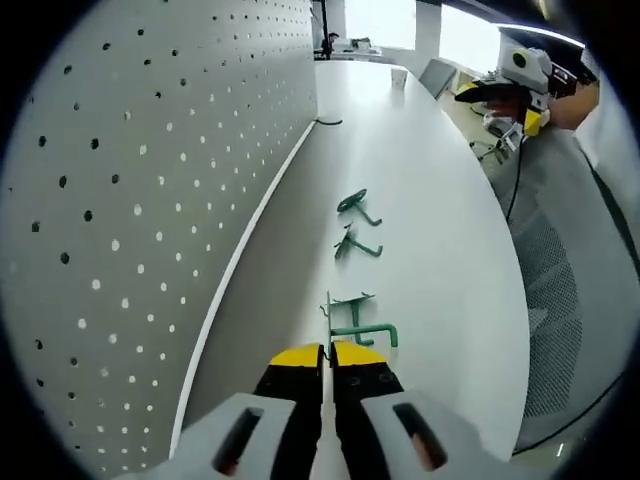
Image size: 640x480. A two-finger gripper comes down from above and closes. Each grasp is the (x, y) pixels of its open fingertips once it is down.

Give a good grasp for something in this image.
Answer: [[321, 226], [389, 263]]

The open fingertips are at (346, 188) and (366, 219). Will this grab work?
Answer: Yes

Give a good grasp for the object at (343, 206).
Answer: [[351, 224], [358, 186]]

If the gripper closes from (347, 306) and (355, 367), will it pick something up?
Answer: Yes

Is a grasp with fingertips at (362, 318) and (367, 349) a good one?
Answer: Yes

